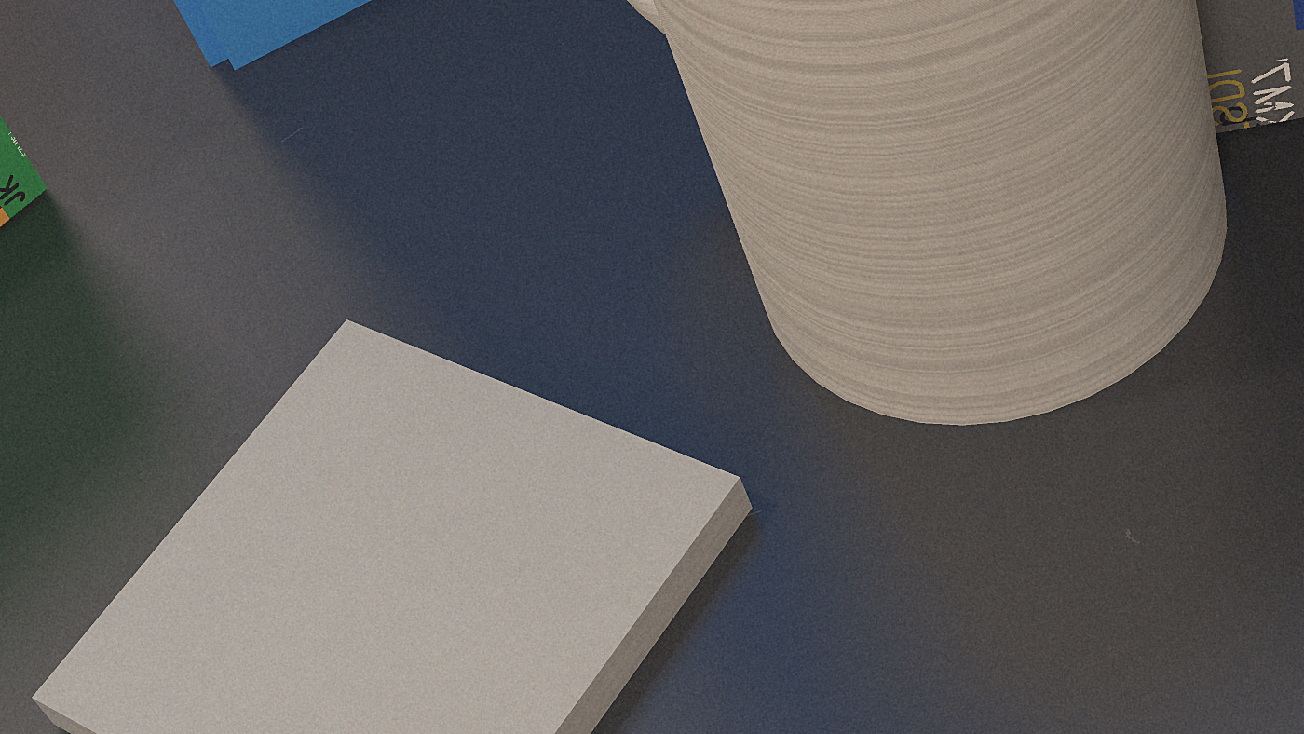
Give me the depth of the tile seen at x=404, y=565. Reply in plain English.
Answer: Close to 36.5 cm.
Looking at this photo, what's the depth of point x=1229, y=139? Reply in plain English.
Answer: Around 38.4 cm.
Could you estimate how far point x=1016, y=144 is from the camera? Reply in plain English.
Answer: Roughly 32.3 cm.
